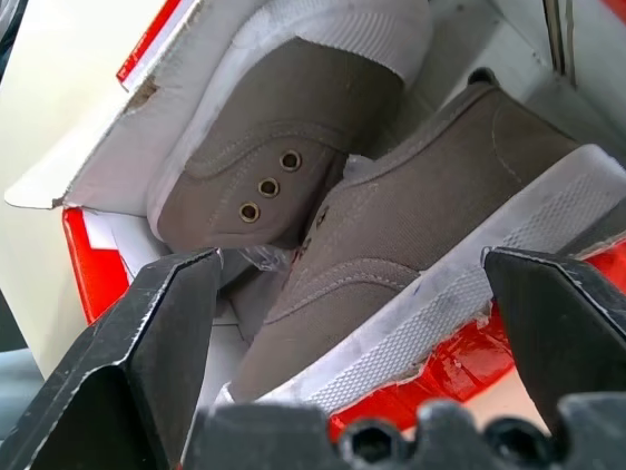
pixel 501,246 or pixel 147,388 farther away: pixel 501,246
pixel 515,26 depth value (millimetres): 167
pixel 378,17 distance from lens (millimetres): 154
farther from camera (pixel 152,71 vs pixel 518,154): pixel 152,71
pixel 196,235 z distance from camera (millimetres): 188
